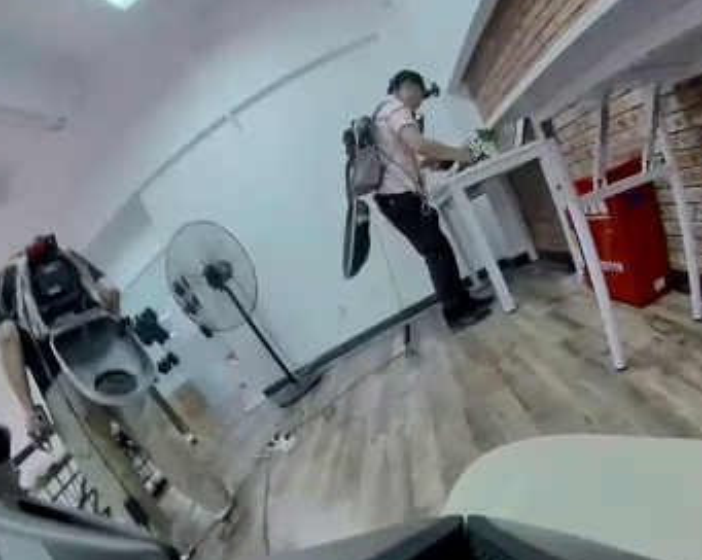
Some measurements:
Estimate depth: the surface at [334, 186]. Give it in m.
2.44 metres
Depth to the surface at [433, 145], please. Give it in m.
1.55 metres
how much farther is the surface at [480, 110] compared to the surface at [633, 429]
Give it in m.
1.61 metres
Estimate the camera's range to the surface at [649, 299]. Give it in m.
0.78 metres
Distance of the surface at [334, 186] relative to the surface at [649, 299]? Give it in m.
2.15 metres
